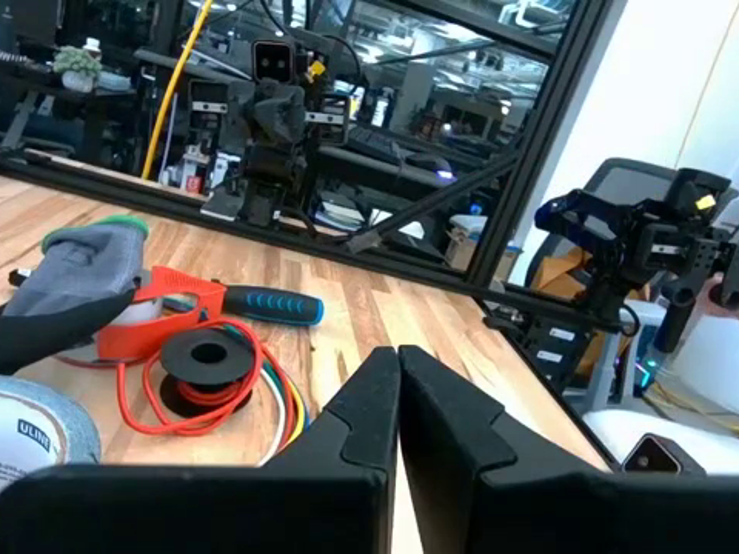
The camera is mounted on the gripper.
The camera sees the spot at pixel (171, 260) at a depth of 57.5cm.
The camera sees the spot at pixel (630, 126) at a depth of 296.8cm.
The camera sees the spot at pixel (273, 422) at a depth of 36.6cm.
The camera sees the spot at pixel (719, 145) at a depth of 301.1cm.
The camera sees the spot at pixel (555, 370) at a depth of 88.8cm.
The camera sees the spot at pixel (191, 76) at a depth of 105.8cm.
